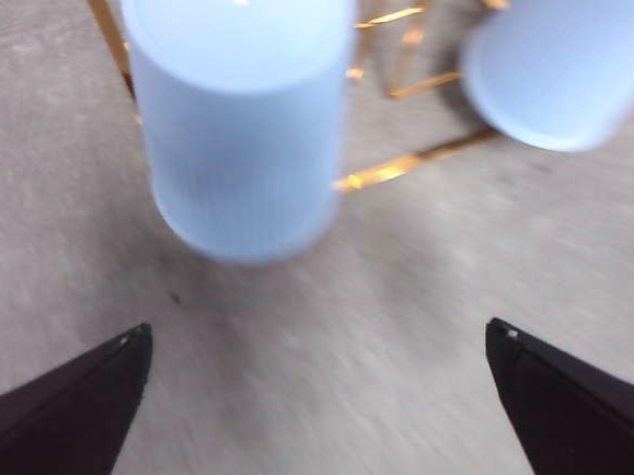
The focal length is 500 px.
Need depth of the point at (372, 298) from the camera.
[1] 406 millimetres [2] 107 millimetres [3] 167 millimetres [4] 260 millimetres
4
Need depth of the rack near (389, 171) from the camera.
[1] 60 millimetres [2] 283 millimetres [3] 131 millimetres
2
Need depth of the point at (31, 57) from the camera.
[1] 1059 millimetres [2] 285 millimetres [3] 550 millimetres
2
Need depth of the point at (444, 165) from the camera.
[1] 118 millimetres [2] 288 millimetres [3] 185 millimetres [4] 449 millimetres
2
